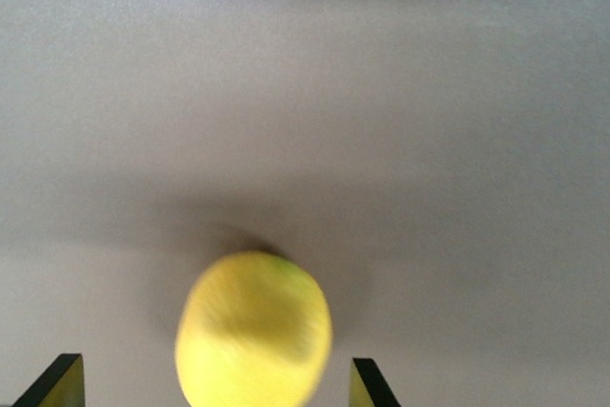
<question>What translation, sideways and vertical only, points the jaws at the lemon in m?</question>
<answer>0.013 metres right and 0.017 metres up</answer>
